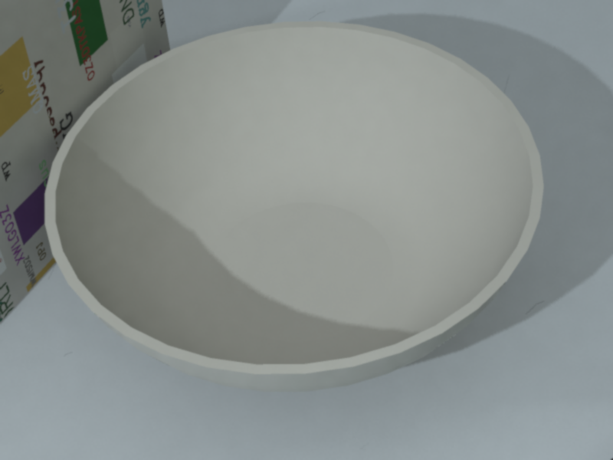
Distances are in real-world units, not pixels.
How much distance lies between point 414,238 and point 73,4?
0.414 feet

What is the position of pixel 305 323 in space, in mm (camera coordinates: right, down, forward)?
(0, 28, 379)

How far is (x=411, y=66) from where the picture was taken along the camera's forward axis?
40.5cm

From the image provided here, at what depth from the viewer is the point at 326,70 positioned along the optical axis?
41.6 centimetres

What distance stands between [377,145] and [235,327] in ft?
0.264

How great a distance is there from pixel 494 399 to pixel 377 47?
12.1 cm

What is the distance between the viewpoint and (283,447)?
35.4 cm

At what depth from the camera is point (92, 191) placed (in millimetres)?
384

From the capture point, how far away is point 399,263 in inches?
15.46

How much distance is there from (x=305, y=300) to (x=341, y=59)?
0.273 ft

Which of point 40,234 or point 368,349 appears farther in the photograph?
point 40,234

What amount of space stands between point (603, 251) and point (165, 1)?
8.08 inches

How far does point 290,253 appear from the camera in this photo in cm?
39.8

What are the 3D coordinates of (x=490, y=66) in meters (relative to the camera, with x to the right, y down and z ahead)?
(0.067, -0.060, 0.461)

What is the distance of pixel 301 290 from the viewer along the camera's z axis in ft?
1.272

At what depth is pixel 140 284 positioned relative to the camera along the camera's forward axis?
381 mm

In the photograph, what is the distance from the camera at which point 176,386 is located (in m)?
0.370

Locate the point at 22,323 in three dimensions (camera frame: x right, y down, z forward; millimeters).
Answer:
(-87, 29, 390)

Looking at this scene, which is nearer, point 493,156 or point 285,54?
point 493,156

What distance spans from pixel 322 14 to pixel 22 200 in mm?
161

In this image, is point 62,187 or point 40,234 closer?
point 62,187
